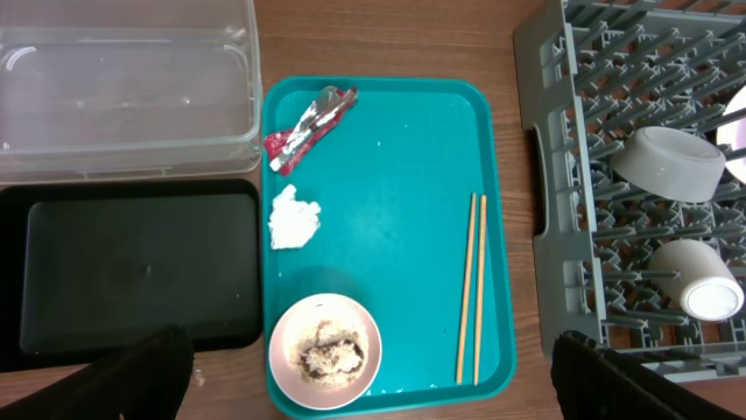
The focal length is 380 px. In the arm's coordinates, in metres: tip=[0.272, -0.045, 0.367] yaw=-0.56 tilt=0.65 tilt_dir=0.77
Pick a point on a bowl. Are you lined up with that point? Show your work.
Bowl: pixel (322, 307)
Going straight down, the gripper lands at: (319, 294)
Error right in the picture ≈ 0.004 m
Error up in the picture ≈ -0.015 m
Picture right, in the arm's axes = (cos(yaw), sin(yaw)) = (cos(-0.56), sin(-0.56)) = (0.847, -0.531)
Picture up, in the arm's axes = (-sin(yaw), cos(yaw)) = (0.531, 0.847)
Move = error right * picture right + error up * picture up = 0.004 * (0.847, -0.531) + (-0.015) * (0.531, 0.847) = (-0.005, -0.015) m
Goal = tip + move = (0.272, -0.045) + (-0.005, -0.015) = (0.267, -0.060) m
Distance to move = sqrt((-0.005)^2 + (-0.015)^2) = 0.016 m
Lined up (within 0.02 m)? 0.016 < 0.02, so yes
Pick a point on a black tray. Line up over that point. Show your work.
Black tray: pixel (131, 256)
Going straight down, the gripper lands at: (319, 294)
Error right in the picture ≈ -0.215 m
Error up in the picture ≈ 0.040 m
Picture right, in the arm's axes = (cos(yaw), sin(yaw)) = (cos(-0.56), sin(-0.56)) = (0.847, -0.531)
Picture up, in the arm's axes = (-sin(yaw), cos(yaw)) = (0.531, 0.847)
Move = error right * picture right + error up * picture up = -0.215 * (0.847, -0.531) + 0.040 * (0.531, 0.847) = (-0.161, 0.148) m
Goal = tip + move = (0.272, -0.045) + (-0.161, 0.148) = (0.111, 0.103) m
Distance to move = sqrt((-0.161)^2 + 0.148^2) = 0.219 m
Lined up before the move (within 0.02 m)? 0.219 >= 0.02, so no
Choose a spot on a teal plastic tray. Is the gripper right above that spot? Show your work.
Teal plastic tray: pixel (392, 173)
Going straight down, the gripper lands at: (319, 294)
Error right in the picture ≈ 0.090 m
Error up in the picture ≈ 0.153 m
Picture right, in the arm's axes = (cos(yaw), sin(yaw)) = (cos(-0.56), sin(-0.56)) = (0.847, -0.531)
Picture up, in the arm's axes = (-sin(yaw), cos(yaw)) = (0.531, 0.847)
Move = error right * picture right + error up * picture up = 0.090 * (0.847, -0.531) + 0.153 * (0.531, 0.847) = (0.157, 0.082) m
Goal = tip + move = (0.272, -0.045) + (0.157, 0.082) = (0.429, 0.037) m
Distance to move = sqrt(0.157^2 + 0.082^2) = 0.177 m
Lined up (within 0.02 m)? 0.177 >= 0.02, so no
